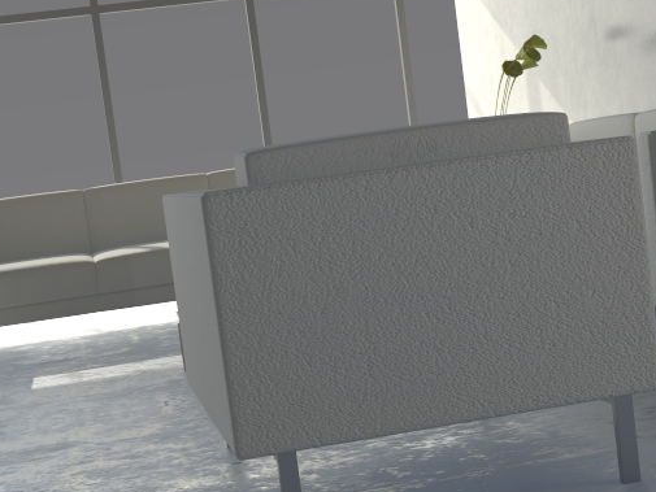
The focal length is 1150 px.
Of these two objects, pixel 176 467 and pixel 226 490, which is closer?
pixel 226 490

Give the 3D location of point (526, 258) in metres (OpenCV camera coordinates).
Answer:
(0.33, 0.02, 1.95)

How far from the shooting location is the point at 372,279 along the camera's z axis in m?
1.89

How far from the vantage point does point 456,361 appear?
1927 millimetres

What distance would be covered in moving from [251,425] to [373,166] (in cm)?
48

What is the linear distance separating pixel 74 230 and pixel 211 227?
3.40 metres

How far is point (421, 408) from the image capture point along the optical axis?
1.92 metres

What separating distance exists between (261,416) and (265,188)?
0.37 meters

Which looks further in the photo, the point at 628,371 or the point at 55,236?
the point at 55,236

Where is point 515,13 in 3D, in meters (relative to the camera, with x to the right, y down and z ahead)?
(0.90, -1.12, 5.64)

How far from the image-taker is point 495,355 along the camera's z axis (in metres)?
1.94

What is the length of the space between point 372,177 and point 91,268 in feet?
9.32

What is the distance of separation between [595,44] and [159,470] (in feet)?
10.2

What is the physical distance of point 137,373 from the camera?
3867 mm

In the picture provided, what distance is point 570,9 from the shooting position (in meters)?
5.05

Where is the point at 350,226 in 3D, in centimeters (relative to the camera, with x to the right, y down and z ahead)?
(3, -3, 188)

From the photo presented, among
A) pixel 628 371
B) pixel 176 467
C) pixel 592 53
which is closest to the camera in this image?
pixel 628 371

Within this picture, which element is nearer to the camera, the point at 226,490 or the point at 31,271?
the point at 226,490

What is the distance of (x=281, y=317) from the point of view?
6.10ft

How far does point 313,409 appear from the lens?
1.88 metres

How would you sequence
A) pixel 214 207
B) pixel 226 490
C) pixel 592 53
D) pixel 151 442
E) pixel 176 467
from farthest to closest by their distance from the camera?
1. pixel 592 53
2. pixel 151 442
3. pixel 176 467
4. pixel 226 490
5. pixel 214 207

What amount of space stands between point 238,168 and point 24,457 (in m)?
1.18

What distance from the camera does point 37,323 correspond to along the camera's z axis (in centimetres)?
587
